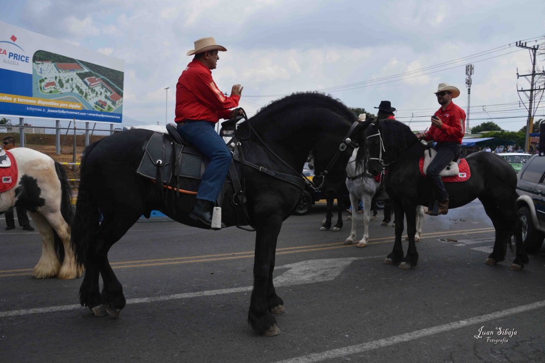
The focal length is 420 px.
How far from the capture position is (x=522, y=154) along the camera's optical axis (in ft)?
82.4

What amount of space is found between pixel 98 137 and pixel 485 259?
21383 millimetres

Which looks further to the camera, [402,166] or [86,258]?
[402,166]

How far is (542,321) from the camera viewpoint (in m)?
4.79

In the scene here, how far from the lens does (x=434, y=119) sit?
273 inches

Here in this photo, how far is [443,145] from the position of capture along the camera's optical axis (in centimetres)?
725

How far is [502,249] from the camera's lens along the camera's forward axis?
7.44 m

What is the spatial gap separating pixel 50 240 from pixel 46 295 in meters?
1.18

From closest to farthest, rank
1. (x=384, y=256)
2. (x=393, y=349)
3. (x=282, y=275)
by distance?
(x=393, y=349), (x=282, y=275), (x=384, y=256)

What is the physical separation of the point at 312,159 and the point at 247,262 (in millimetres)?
2964

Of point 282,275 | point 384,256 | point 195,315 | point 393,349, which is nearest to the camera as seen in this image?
point 393,349

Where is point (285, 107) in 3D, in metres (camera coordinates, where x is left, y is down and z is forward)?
(-0.15, -0.83, 4.71)

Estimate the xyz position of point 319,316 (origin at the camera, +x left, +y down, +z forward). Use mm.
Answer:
(-540, 1542, 4770)

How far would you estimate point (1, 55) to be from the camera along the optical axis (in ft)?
58.4

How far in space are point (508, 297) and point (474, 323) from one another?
131cm

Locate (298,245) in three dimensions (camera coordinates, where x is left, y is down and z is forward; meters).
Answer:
(-0.55, 1.35, 8.80)

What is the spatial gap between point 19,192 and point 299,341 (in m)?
4.60

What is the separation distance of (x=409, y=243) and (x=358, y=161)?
277 cm

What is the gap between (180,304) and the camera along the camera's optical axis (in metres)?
5.04

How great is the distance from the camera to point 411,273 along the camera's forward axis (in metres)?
6.84

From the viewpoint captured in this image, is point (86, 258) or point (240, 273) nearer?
point (86, 258)

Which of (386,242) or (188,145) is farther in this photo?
(386,242)

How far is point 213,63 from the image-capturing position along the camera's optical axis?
464 cm
